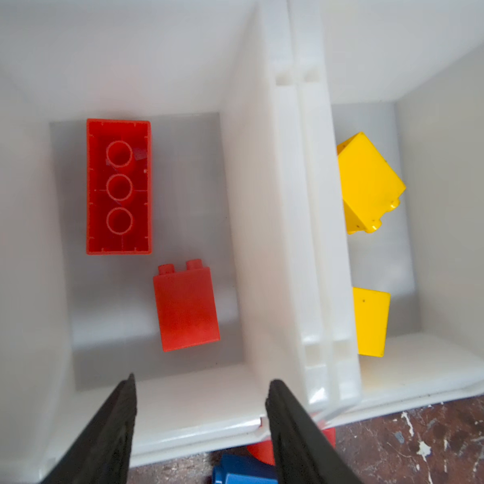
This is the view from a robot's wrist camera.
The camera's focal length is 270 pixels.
Assume the gripper stays where it is. Does the blue lego at (x=247, y=468) need to move right to align with it? Yes or no?
No.

To get the blue lego at (x=247, y=468) onto the red lego at (x=183, y=289), is the required image direction down or up?
up

